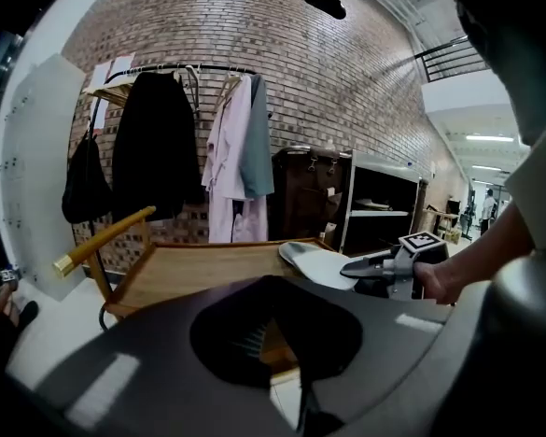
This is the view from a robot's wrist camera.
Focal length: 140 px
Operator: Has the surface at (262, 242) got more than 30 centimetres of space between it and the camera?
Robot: yes
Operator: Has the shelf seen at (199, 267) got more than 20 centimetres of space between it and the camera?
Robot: yes
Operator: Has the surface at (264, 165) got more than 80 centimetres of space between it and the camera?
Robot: no
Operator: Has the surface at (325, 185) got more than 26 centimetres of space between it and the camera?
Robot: yes
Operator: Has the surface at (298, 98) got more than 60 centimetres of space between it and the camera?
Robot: yes
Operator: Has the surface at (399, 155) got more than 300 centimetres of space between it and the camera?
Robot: no
